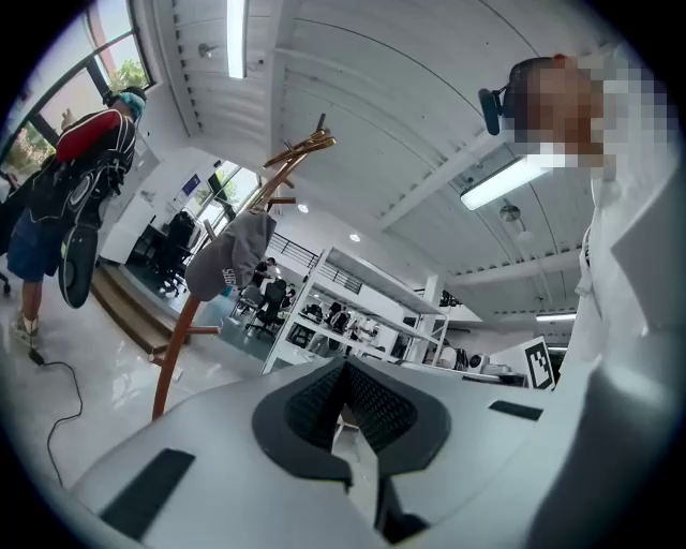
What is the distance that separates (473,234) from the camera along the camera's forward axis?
6.340 feet

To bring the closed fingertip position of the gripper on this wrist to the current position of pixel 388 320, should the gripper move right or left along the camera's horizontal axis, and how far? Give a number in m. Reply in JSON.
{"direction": "right", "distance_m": 0.556}

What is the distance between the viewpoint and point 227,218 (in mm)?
4589

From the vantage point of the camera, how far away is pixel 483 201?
3.754ft

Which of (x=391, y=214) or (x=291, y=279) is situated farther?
(x=291, y=279)

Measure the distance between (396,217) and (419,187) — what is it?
0.535 m

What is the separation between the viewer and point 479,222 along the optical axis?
1.711m

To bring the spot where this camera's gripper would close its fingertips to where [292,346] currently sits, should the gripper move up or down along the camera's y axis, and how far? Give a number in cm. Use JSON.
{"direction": "down", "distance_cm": 77.6}

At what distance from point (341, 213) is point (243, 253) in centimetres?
241.3

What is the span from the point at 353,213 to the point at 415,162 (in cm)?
124.6

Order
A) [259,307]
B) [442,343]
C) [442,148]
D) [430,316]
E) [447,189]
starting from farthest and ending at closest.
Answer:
[259,307], [430,316], [442,343], [447,189], [442,148]

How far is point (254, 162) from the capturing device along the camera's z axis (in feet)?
6.799

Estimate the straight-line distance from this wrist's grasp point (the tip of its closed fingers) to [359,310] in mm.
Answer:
2186

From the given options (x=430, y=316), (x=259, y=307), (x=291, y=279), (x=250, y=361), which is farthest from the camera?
(x=291, y=279)

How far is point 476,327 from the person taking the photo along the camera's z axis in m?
4.707

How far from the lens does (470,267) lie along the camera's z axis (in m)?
2.589

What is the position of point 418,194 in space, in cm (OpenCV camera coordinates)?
(88.6, -96.6, 167.5)

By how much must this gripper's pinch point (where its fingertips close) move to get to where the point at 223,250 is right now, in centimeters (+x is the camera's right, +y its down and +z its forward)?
(-25.9, -11.0, 18.4)

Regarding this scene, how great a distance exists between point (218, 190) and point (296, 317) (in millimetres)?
4872

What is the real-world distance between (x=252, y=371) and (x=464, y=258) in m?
3.738

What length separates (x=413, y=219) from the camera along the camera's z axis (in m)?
2.270

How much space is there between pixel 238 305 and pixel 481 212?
4.709 metres

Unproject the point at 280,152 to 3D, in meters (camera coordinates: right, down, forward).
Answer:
(-0.940, -1.876, 2.001)

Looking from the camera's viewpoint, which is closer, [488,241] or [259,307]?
[488,241]

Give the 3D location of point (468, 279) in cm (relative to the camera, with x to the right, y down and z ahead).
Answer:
(247.9, 4.4, 271.9)

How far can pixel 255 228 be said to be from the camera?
34.2 centimetres

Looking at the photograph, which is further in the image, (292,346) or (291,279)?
(291,279)
